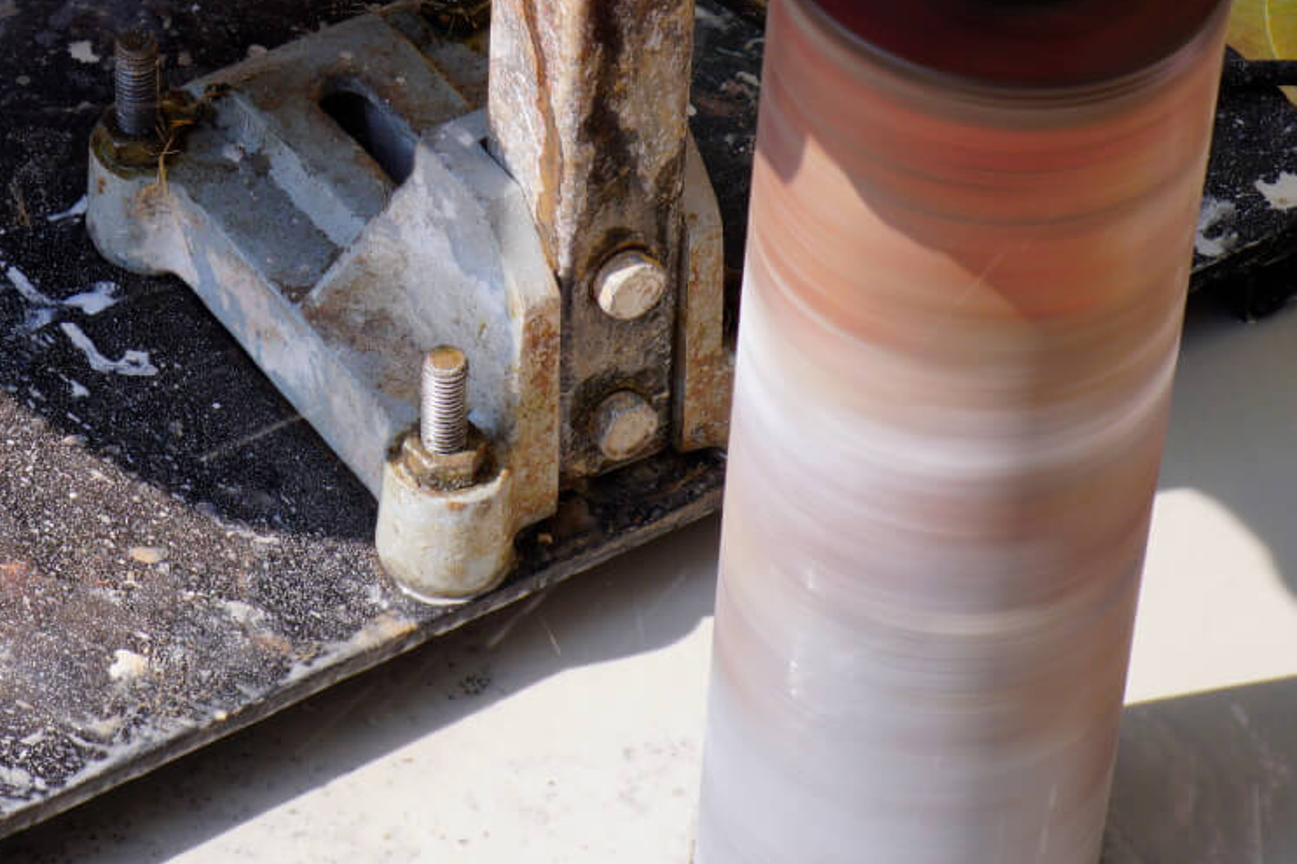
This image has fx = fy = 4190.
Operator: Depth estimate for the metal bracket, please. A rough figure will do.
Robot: 5 ft
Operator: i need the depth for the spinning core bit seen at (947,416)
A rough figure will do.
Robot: 4 ft
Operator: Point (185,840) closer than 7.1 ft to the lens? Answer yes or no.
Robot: yes
